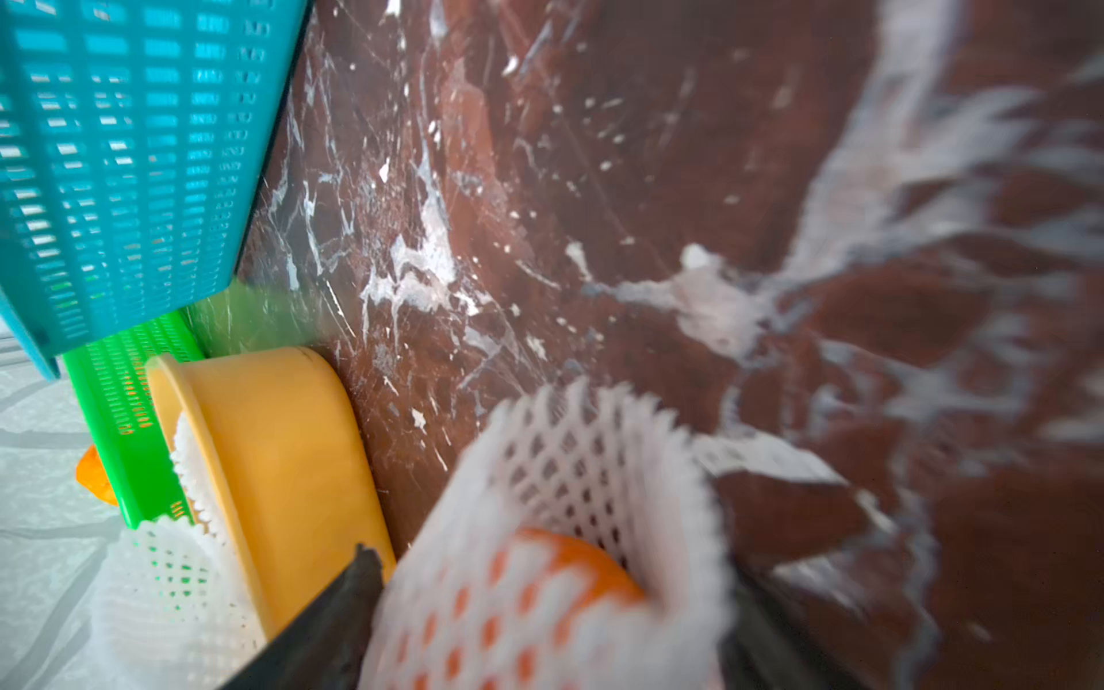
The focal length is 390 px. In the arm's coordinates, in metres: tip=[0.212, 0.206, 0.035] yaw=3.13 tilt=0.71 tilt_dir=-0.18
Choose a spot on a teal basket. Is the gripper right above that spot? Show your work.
Teal basket: at (144, 89)
Going straight down, the gripper lands at: (601, 505)
Gap right in the image ≈ -0.169 m
Gap up in the image ≈ 0.113 m
Image right, in the arm's axes = (cos(yaw), sin(yaw)) = (cos(3.13), sin(3.13)) = (-1.000, 0.012)
Image up, in the arm's axes = (-sin(yaw), cos(yaw)) = (-0.012, -1.000)
Move = gap right × image right + gap up × image up = -0.169 × (-1.000, 0.012) + 0.113 × (-0.012, -1.000) = (0.168, -0.115) m
Target = tip + move = (0.212, 0.206) + (0.168, -0.115) = (0.380, 0.091) m
Length of the move = √(0.168² + (-0.115)²) = 0.204 m
Lined up (within 0.02 m)? 0.204 ≥ 0.02, so no
